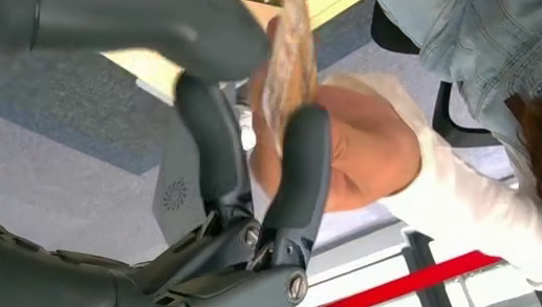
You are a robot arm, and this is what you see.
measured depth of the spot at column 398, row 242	3.94 metres
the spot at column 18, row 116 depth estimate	1.68 metres
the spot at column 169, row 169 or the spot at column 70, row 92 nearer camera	The spot at column 169, row 169
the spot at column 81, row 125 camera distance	1.81 metres
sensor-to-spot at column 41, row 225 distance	2.46 metres
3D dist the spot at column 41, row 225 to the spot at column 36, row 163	0.66 metres
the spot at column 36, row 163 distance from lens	1.96 metres
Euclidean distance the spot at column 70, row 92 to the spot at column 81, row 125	0.20 metres
